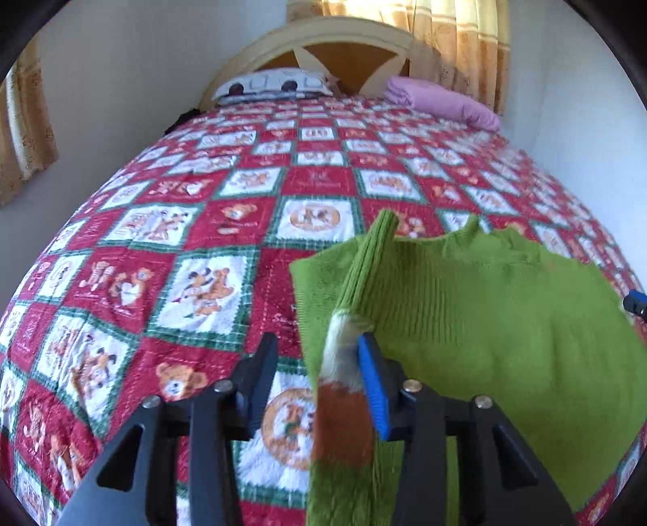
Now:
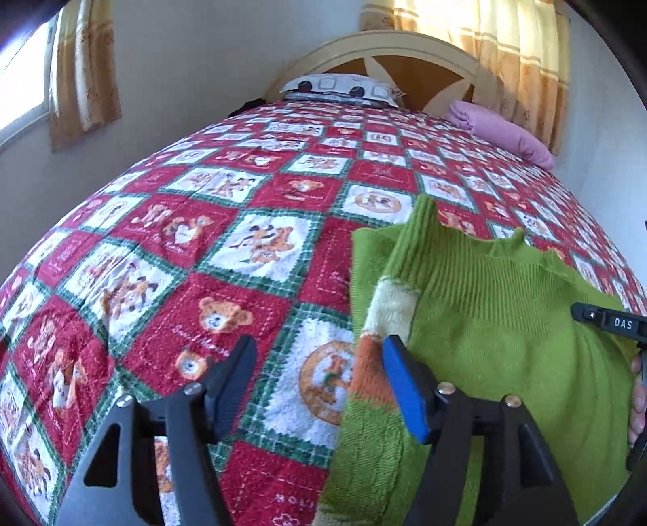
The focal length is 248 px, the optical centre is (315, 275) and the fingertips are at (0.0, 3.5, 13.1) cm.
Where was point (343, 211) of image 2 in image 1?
[278, 238]
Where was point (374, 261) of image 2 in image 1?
[317, 294]
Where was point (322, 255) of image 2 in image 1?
[261, 296]
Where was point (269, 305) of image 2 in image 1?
[219, 363]
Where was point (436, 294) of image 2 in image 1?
[391, 325]
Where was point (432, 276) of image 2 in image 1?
[386, 305]
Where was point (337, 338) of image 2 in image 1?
[290, 386]
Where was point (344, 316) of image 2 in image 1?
[293, 361]
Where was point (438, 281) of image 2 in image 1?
[392, 309]
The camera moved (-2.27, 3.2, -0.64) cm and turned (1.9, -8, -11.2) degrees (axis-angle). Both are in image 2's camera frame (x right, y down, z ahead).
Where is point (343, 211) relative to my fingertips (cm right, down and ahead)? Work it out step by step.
Same point in image 1: (278, 238)
Lens distortion: small
Without the rotation = (278, 238) rotated by (-1.9, 8, 11.2) degrees = (320, 244)
Shift in y = 244 - 211 = 33 px
Pixels from centre = 244 - 275 = -31 px
Depth = (focal length * move down - pixels from centre * move ahead) / shift = (248 * 3.2 - (-31) * (-0.64)) / 33 = (793.6 - 19.84) / 33 = 773.76 / 33 = 23.4 cm
Right of the camera ≈ 2.7 cm
Down from the camera ≈ -6.3 cm
From the fingertips = (right, down, depth) - fingertips = (2.7, -6.3, 23.4) - (0.0, 3.5, 13.1) = (2.7, -9.8, 10.3) cm
Is that point where the fingertips would close? no
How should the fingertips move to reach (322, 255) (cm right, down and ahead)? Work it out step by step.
Same point in image 1: (261, 296)
Lens distortion: small
Without the rotation = (261, 296) rotated by (-1.9, 8, 11.2) degrees = (292, 296)
Shift in y = 296 - 255 = 41 px
Pixels from centre = 296 - 275 = 21 px
Depth = (focal length * move down - pixels from centre * move ahead) / shift = (248 * 3.2 - 21 * (-0.64)) / 41 = (793.6 - (-13.44)) / 41 = 807.04 / 41 = 19.7 cm
Right of the camera = (x - centre x) * depth / focal length = (322 - 315) * 19.7 / 248 = 0.6 cm
Down from the camera = (y - centre y) * depth / focal length = (255 - 275) * 19.7 / 248 = -1.6 cm
From the fingertips = (right, down, depth) - fingertips = (0.6, -1.6, 19.7) - (0.0, 3.5, 13.1) = (0.6, -5.1, 6.6) cm
Is that point where the fingertips would close? no
